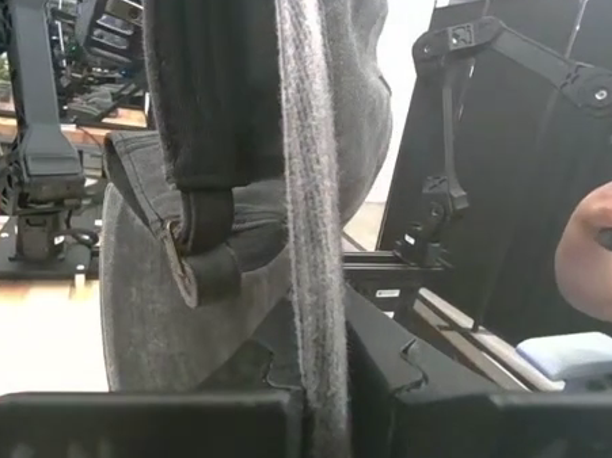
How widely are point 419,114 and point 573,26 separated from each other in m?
1.066

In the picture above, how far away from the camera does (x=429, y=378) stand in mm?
62

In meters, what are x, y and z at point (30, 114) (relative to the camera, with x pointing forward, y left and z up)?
(0.497, 0.325, 0.135)

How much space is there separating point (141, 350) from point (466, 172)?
259.5 centimetres

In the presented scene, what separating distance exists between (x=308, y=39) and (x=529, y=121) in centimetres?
236.3

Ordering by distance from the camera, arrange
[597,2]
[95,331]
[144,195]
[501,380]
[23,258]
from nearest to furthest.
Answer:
1. [144,195]
2. [95,331]
3. [23,258]
4. [597,2]
5. [501,380]

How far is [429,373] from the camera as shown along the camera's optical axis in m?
0.064

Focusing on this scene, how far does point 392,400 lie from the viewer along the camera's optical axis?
0.200 ft

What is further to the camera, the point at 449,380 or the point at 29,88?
the point at 29,88

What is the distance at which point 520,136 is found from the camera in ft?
7.153

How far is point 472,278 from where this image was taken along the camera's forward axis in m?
2.519

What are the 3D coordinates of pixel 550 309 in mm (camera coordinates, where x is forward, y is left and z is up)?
(2060, -1111, -369)

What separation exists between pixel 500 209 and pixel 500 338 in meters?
0.679

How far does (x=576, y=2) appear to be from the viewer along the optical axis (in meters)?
1.899

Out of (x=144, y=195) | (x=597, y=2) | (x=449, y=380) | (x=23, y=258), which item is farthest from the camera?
(x=597, y=2)

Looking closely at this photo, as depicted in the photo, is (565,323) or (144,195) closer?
(144,195)

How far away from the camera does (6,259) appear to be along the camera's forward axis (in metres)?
0.533

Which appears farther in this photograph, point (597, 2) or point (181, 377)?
point (597, 2)

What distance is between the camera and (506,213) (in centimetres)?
227.7

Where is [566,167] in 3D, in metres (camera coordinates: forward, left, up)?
(1.965, -1.129, 0.269)

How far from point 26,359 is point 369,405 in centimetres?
44.3

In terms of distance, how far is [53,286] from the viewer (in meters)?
0.536

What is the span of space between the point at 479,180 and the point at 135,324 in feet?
8.261
